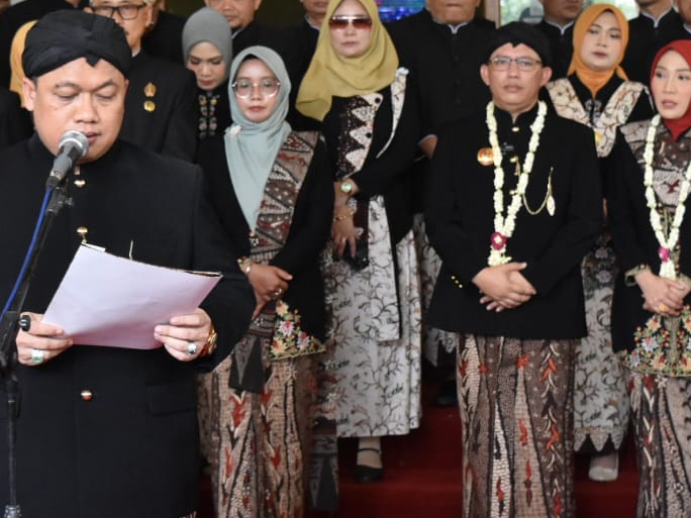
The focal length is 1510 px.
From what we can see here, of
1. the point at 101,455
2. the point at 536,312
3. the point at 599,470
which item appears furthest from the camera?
the point at 599,470

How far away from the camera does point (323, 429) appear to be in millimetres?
5346

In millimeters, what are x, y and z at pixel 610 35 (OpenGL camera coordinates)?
(966, 815, -5550)

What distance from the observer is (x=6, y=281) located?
2.72 metres

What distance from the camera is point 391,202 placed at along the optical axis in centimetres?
545

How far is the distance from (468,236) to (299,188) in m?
0.57

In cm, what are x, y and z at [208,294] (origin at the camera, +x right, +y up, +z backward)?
(-24, -6, -268)

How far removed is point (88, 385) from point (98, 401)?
3 centimetres

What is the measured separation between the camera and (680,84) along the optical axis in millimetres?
4914

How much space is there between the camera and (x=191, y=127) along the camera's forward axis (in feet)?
16.5

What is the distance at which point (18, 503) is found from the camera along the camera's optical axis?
8.67 ft

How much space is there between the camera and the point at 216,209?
4.95 m

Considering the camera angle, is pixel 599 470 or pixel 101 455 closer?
pixel 101 455

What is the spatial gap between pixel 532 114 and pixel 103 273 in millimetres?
2759

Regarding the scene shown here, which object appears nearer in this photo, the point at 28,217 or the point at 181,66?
the point at 28,217

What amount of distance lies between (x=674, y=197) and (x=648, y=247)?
0.18m

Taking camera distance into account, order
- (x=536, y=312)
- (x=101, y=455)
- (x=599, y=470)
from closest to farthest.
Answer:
(x=101, y=455) → (x=536, y=312) → (x=599, y=470)

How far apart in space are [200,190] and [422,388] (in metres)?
3.48

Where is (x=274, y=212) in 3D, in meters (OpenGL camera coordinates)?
(-0.23, 0.15, -4.94)

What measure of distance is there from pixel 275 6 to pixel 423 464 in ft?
28.9

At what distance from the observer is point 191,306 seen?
2.56 metres

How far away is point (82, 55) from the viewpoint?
2.59 meters

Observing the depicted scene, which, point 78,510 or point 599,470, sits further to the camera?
point 599,470
